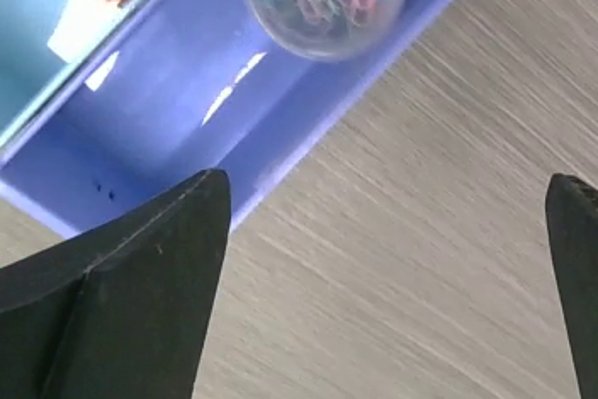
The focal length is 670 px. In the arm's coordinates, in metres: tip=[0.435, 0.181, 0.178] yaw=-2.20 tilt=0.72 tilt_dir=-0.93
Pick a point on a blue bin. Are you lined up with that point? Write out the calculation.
Blue bin: at (187, 90)
Where the gripper would land, going straight down: (319, 97)
Gap right in the image ≈ -0.050 m
Gap up in the image ≈ -0.004 m
Image right, in the arm's axes = (cos(yaw), sin(yaw)) = (cos(-2.20), sin(-2.20)) = (-0.589, -0.808)
Image up, in the arm's axes = (-sin(yaw), cos(yaw)) = (0.808, -0.589)
Move = gap right × image right + gap up × image up = -0.050 × (-0.589, -0.808) + (-0.004) × (0.808, -0.589) = (0.026, 0.043) m
Goal = tip + move = (0.435, 0.181) + (0.026, 0.043) = (0.461, 0.224) m
Length of the move = √(0.026² + 0.043²) = 0.050 m
Lined up (within 0.02 m)? 0.050 ≥ 0.02, so no
